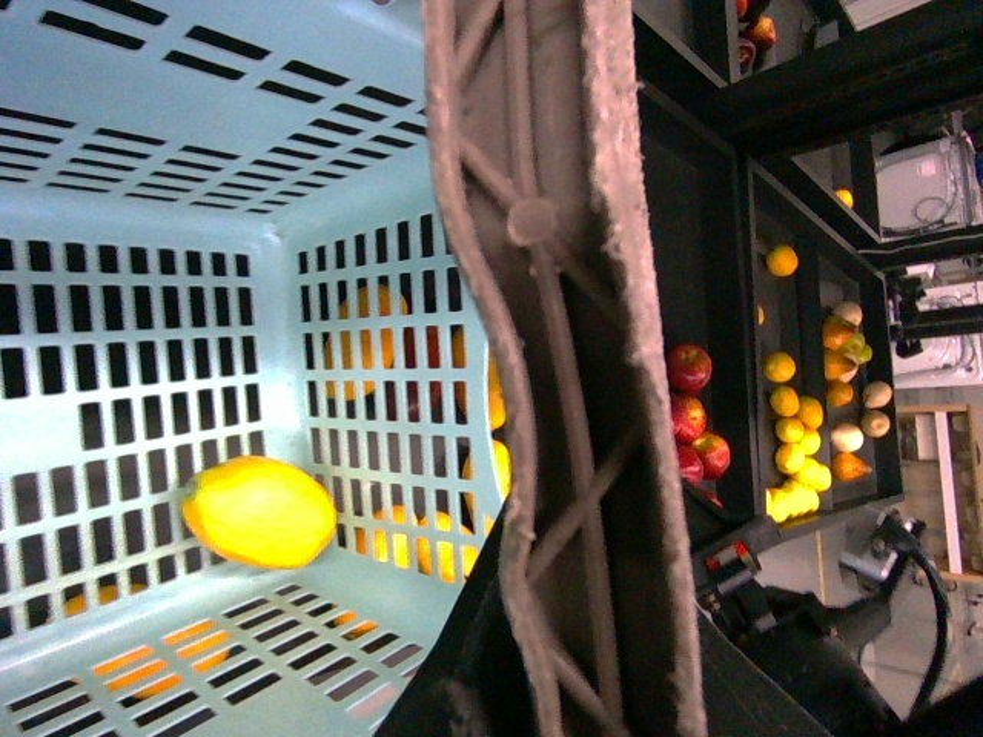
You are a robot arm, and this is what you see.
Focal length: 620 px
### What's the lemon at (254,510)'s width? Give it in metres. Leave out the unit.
0.052

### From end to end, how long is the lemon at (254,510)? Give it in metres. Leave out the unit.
0.078

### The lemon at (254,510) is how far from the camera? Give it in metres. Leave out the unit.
0.309

